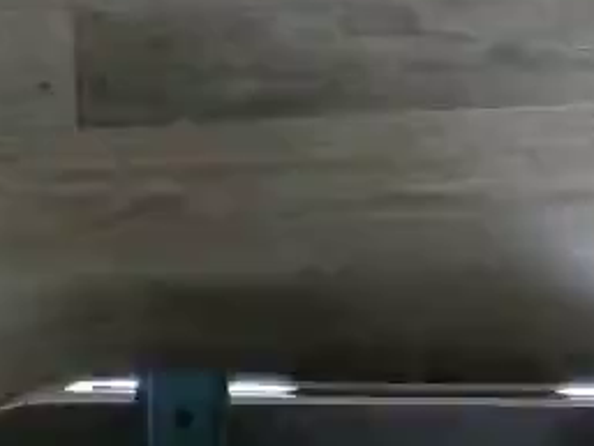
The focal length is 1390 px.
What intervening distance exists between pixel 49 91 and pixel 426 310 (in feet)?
1.018

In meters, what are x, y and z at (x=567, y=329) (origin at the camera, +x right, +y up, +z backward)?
(0.190, -0.075, -0.977)

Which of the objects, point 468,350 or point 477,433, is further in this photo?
point 468,350

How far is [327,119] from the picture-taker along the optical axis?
3.229 ft

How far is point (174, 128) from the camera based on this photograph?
991 mm

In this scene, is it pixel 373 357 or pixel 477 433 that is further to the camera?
pixel 373 357

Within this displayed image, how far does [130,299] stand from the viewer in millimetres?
995

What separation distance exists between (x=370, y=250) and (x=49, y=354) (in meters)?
0.240

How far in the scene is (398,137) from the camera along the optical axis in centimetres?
98.2

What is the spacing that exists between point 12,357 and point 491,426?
1.499 feet

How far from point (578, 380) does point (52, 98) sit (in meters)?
0.423

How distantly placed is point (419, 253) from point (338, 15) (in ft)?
0.585

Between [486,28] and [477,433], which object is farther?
[486,28]

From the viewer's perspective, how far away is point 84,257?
0.997m

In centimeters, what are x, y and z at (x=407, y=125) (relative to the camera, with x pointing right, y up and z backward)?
(7.9, 6.9, -98.1)

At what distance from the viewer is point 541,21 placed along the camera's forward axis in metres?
0.977

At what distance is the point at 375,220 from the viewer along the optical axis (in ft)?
3.225

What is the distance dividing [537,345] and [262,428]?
373 millimetres

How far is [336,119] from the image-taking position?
3.228ft

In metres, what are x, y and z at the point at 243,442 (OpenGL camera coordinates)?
(-0.025, -0.103, -0.655)

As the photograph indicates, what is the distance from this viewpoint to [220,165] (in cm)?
98.9
